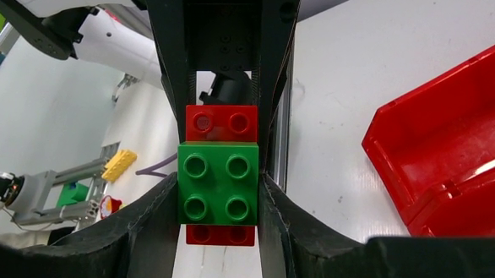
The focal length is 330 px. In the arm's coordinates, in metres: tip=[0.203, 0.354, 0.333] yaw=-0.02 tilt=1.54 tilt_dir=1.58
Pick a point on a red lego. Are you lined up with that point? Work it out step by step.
Red lego: at (210, 122)
Spot straight below the gripper: (219, 178)
Gap right in the image ≈ 0.007 m (measured in the arm's xy plane; from this camera angle, the point appears left of the landing spot)
Gap up in the image ≈ 0.019 m
Image right, in the arm's axes = (cos(yaw), sin(yaw)) = (cos(-0.02), sin(-0.02)) = (1.000, -0.020)
Image up, in the arm's axes = (-sin(yaw), cos(yaw)) = (0.020, 1.000)
Move = gap right · image right + gap up · image up = 0.007 · (1.000, -0.020) + 0.019 · (0.020, 1.000) = (0.007, 0.019) m
Goal = tip + move = (0.203, 0.354) + (0.007, 0.019) = (0.210, 0.373) m
Length of the move = √(0.007² + 0.019²) = 0.02025 m
Lined up (within 0.02 m)? 0.02025 ≥ 0.02, so no
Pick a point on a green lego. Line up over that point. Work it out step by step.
Green lego: at (218, 172)
Spot straight below the gripper: (219, 178)
Gap right in the image ≈ 0.008 m
Gap up in the image ≈ -0.006 m
Image right, in the arm's axes = (cos(yaw), sin(yaw)) = (cos(-0.02), sin(-0.02)) = (1.000, -0.020)
Image up, in the arm's axes = (-sin(yaw), cos(yaw)) = (0.020, 1.000)
Move = gap right · image right + gap up · image up = 0.008 · (1.000, -0.020) + (-0.006) · (0.020, 1.000) = (0.008, -0.006) m
Goal = tip + move = (0.203, 0.354) + (0.008, -0.006) = (0.211, 0.348) m
Length of the move = √(0.008² + (-0.006)²) = 0.010 m
Lined up to begin with (within 0.02 m)? 0.010 < 0.02, so yes
